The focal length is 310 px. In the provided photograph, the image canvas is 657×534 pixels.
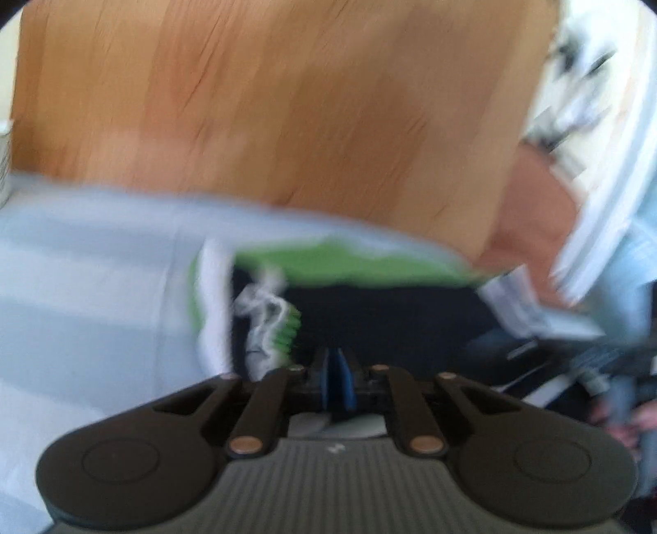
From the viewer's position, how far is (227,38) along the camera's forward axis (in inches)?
9.08

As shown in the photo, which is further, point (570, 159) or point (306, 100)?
point (570, 159)

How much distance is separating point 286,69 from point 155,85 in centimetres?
14.7

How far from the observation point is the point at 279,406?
7.6 cm

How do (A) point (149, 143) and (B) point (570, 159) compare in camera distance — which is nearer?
(A) point (149, 143)

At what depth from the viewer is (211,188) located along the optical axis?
13.07 inches

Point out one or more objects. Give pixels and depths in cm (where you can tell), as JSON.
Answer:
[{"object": "white striped sleeve", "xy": [596, 197]}, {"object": "small dark navy garment", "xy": [386, 312]}, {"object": "pale blue sheet", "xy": [90, 279], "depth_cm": 16.1}]

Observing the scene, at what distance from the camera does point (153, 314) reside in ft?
0.54

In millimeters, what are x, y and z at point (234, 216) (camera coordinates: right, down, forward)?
(-109, -71, 312)

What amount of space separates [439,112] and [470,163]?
9.4 centimetres

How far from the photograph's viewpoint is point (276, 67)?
0.880 ft

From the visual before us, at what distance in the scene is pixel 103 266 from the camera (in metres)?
0.18

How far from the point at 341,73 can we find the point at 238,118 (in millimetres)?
126

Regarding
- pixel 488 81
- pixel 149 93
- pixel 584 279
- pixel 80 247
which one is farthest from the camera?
pixel 584 279

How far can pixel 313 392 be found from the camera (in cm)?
9.3

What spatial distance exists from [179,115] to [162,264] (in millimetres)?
190

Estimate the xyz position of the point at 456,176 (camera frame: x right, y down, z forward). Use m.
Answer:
(0.174, -0.154, 0.404)

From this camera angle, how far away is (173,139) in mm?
285
